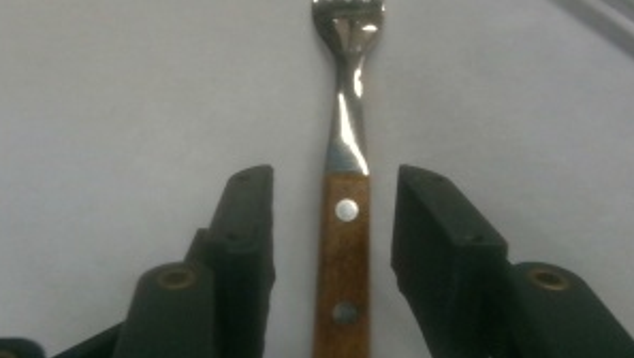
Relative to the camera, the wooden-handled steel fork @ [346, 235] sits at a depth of 0.112 m.
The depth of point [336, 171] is 0.141 m.
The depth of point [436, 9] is 0.162 m.
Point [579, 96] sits 0.154 m from the camera.
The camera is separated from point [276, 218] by 0.141 m.
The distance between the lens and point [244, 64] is 0.155 m.
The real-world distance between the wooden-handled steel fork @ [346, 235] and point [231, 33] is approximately 0.087 m.
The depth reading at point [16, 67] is 0.152 m.
